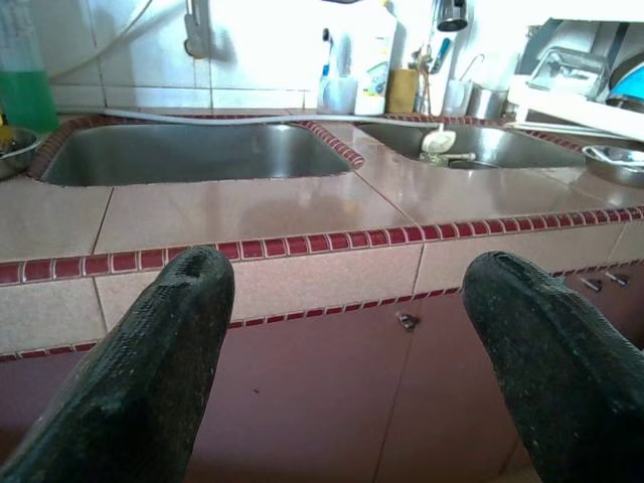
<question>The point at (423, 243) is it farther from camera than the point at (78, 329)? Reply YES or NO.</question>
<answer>YES</answer>
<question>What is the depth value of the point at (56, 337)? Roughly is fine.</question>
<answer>12 inches</answer>
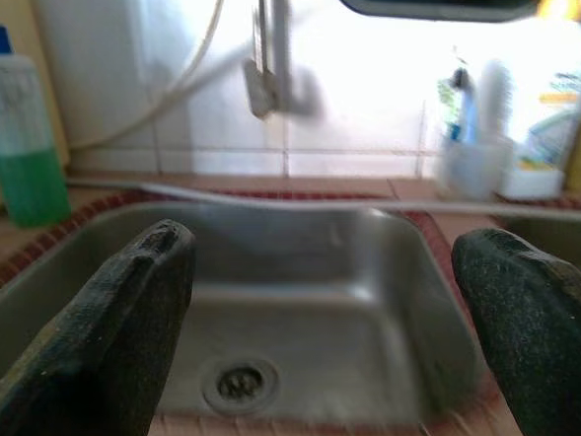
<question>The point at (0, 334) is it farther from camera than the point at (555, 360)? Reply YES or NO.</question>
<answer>YES</answer>
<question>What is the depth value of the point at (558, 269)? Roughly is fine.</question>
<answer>3 inches</answer>
